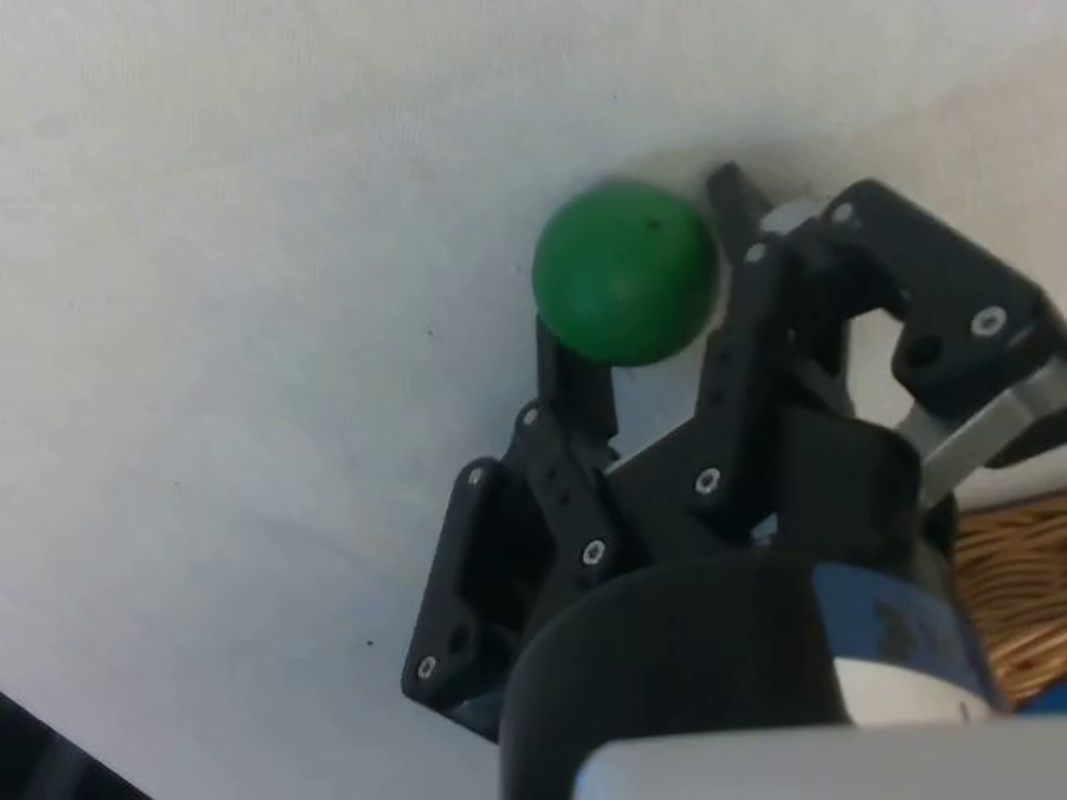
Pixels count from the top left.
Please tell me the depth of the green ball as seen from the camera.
21.8 cm
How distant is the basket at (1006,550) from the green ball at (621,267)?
14.9 cm
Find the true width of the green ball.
4.2 cm
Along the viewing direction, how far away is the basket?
28.6 cm
